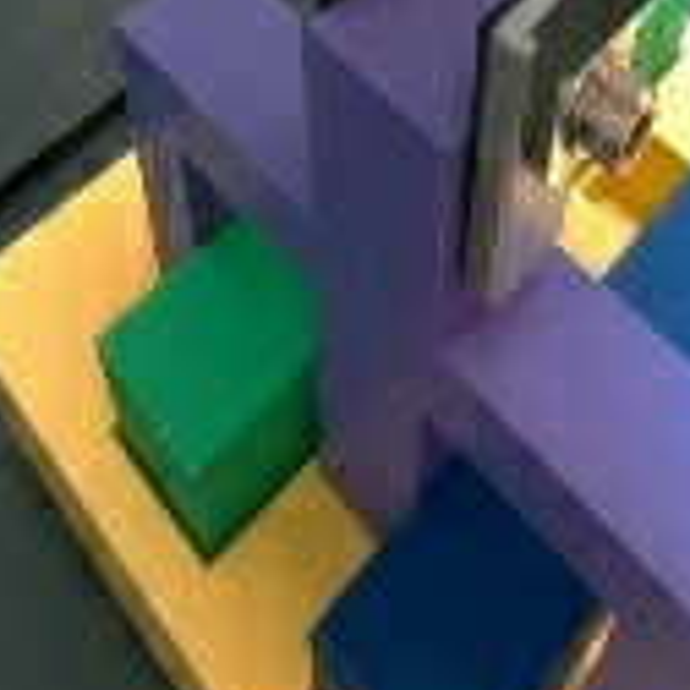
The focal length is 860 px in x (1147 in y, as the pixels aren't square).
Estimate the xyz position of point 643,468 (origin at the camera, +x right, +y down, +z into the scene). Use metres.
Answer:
(0.048, 0.015, 0.137)

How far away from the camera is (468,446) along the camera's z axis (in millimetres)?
152

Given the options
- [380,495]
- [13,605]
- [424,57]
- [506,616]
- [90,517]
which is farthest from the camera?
[13,605]

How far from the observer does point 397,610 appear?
16.5cm

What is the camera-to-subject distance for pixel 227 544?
0.671 ft

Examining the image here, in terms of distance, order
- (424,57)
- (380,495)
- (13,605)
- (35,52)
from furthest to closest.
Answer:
(35,52), (13,605), (380,495), (424,57)

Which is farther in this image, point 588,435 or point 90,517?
point 90,517

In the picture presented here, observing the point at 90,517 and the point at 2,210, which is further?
the point at 2,210

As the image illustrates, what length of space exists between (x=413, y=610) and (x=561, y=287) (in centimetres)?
5.4

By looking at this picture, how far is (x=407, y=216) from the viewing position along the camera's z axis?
135 millimetres

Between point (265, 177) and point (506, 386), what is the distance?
57mm

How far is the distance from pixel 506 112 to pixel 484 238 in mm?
18

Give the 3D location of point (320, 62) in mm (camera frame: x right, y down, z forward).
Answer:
(-4, -33, 135)

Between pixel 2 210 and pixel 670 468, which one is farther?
pixel 2 210

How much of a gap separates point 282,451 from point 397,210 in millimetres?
78

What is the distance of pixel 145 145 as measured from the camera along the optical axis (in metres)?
0.206

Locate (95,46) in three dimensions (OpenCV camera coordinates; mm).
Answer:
(-98, -88, 340)

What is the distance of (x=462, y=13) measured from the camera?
0.136m

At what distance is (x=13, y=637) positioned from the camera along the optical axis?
0.251 m

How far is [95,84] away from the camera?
0.341 meters

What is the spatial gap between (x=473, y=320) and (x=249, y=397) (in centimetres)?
5.8

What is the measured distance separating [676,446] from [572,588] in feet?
0.123

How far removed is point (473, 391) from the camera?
0.471 ft
